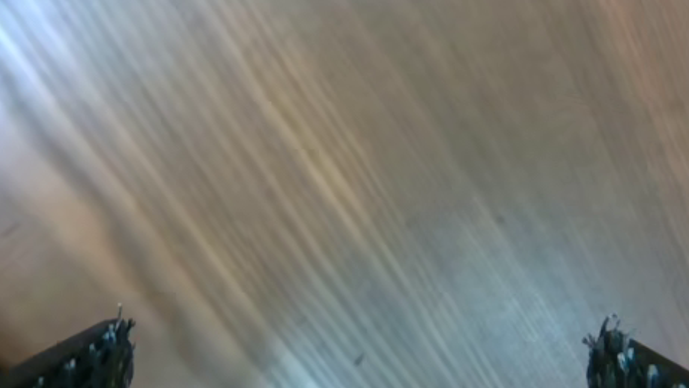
Kindly provide the distance between the point at (191, 158) and the pale glare at (472, 284). Report lengths in centimeters. Roughly is fine.
Approx. 16 centimeters.
Checking: how far is the point at (686, 281) from the point at (382, 302) in centimeters? Roughly is fine.
Approx. 17 centimeters.
At what distance from the camera does the point at (251, 358) appear in centimeters? Roughly is fine.
Approx. 28 centimeters.
Depth reading at the pale glare at (472, 284) in centimeters? Roughly is fine.
Approx. 26 centimeters.
Depth estimate for the point at (191, 158), please. Report lengths in centimeters. Roughly is fine.
Approx. 23 centimeters.
